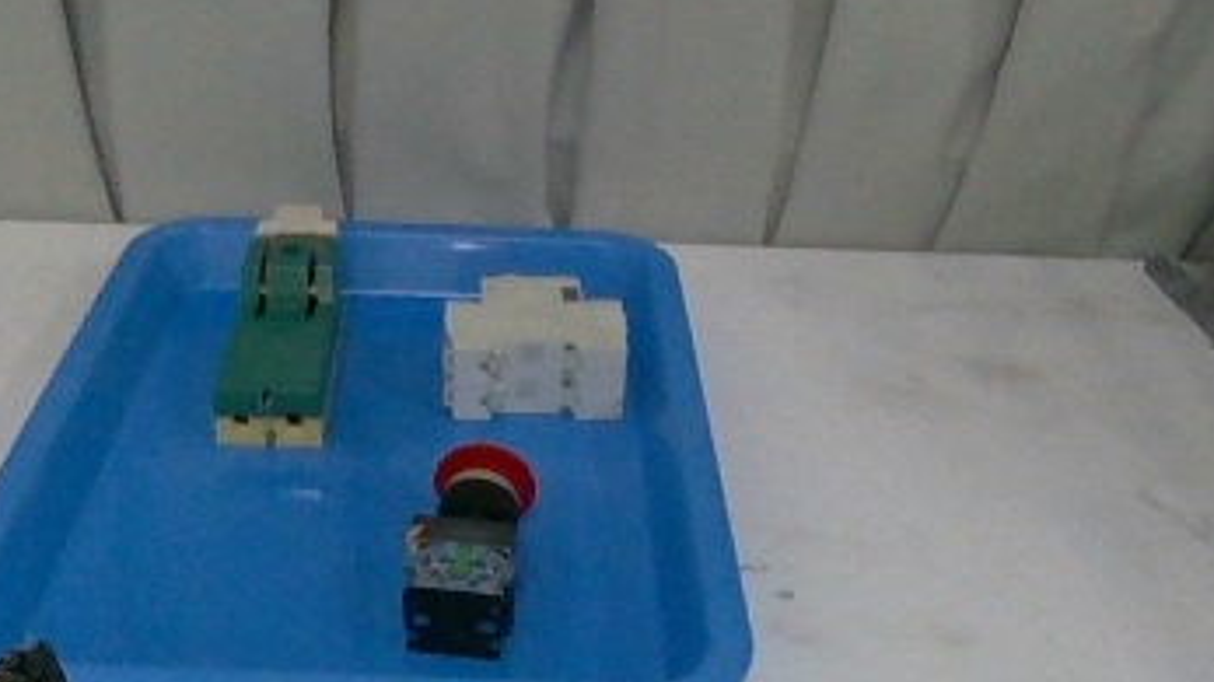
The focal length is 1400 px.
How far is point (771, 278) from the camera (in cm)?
71.4
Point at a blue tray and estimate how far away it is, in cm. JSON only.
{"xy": [194, 575], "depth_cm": 50.3}
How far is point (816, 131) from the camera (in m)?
0.693
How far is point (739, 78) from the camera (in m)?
0.674
